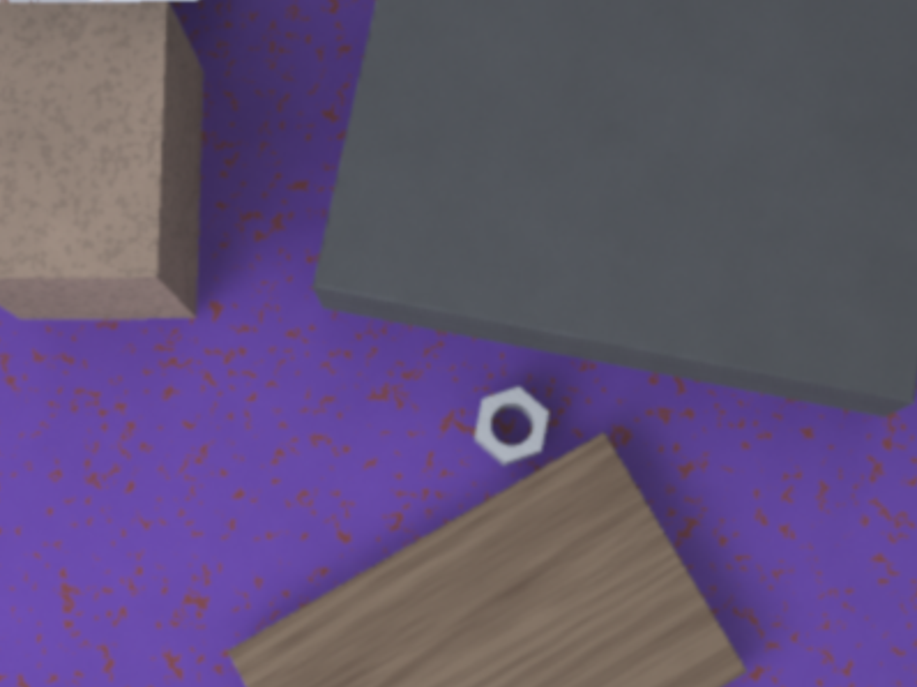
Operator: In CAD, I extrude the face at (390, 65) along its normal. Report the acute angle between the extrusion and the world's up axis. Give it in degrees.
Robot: 0°
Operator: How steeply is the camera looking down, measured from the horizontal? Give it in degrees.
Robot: 80°
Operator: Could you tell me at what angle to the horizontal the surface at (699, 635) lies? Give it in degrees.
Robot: 0°
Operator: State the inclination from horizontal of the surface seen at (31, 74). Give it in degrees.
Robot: 0°
